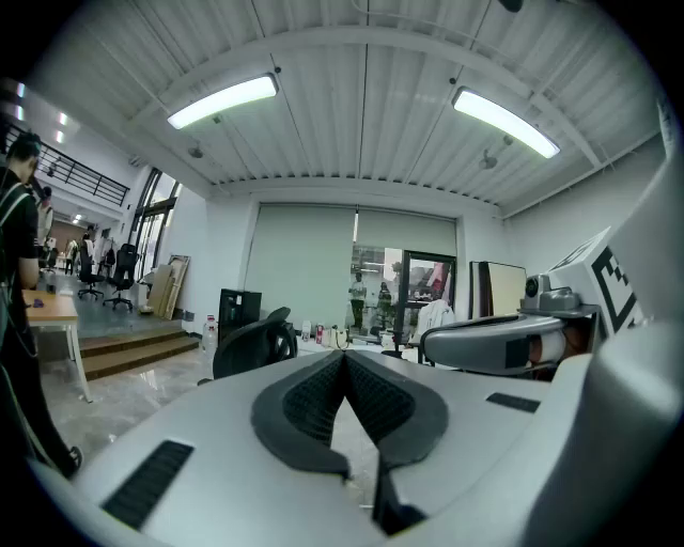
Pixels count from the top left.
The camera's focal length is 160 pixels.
What depth does the camera see the spot at pixel (x=410, y=172) at?
[1] 3.78 meters
[2] 14.04 meters
[3] 7.29 meters
[4] 1.96 meters
Answer: 4
Depth check: is the spot at pixel (x=401, y=177) in front of the spot at pixel (x=355, y=156) from the camera's point of view?
[1] No
[2] Yes
Answer: 1
Let me know the depth of the spot at pixel (x=360, y=201).
[1] 4.03 meters
[2] 6.61 meters
[3] 1.49 meters
[4] 2.45 meters
Answer: 4
distance from camera to the spot at pixel (x=294, y=297)?
[1] 2.46 meters
[2] 3.44 meters
[3] 6.76 meters
[4] 4.83 meters
Answer: 1
